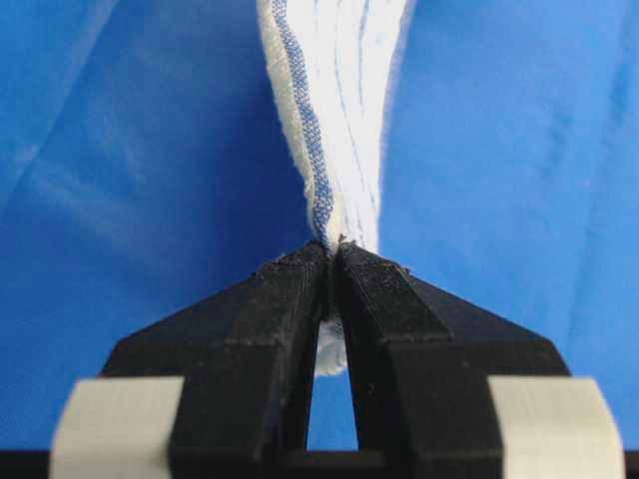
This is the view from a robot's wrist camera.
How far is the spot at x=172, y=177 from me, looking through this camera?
33.1 cm
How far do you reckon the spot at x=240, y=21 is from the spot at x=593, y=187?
22.1 cm
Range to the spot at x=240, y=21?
35.9 cm
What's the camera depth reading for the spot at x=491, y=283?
33.7 cm
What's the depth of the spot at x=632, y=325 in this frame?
34.0 cm
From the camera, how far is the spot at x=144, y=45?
34.8 cm
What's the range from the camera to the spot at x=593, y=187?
35.9 cm
